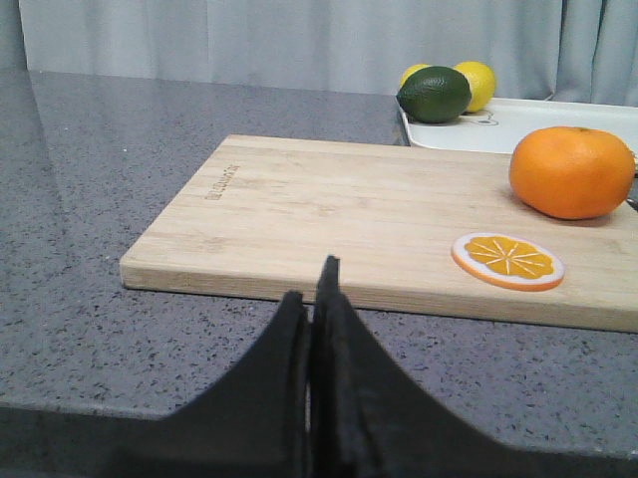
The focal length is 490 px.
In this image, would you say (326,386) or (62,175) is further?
(62,175)

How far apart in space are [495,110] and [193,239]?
549 mm

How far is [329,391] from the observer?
0.089 metres

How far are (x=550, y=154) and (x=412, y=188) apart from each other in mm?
97

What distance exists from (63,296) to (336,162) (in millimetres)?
234

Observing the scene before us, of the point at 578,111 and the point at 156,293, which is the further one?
the point at 578,111

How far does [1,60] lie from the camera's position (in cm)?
77.9

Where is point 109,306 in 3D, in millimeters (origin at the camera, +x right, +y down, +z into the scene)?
(-107, 45, 250)

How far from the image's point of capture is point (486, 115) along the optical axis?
2.177ft

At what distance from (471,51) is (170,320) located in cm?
65.0

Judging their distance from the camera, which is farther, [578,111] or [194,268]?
[578,111]

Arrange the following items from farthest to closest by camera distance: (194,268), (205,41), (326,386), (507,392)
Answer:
(205,41) → (194,268) → (507,392) → (326,386)

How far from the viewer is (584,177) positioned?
31.1 cm

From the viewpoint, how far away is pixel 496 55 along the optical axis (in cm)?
74.8

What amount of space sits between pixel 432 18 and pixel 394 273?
1.874 feet

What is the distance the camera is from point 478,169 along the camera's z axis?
0.419 m

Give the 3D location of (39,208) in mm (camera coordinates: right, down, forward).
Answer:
(-198, -6, 348)

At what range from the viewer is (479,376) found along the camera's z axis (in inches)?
8.53

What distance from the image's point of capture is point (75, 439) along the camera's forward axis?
193mm

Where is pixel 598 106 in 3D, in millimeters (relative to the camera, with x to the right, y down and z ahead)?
(392, -156, 693)

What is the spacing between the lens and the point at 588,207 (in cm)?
31.9

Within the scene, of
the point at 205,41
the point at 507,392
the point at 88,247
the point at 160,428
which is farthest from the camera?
the point at 205,41

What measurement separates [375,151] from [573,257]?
0.205m
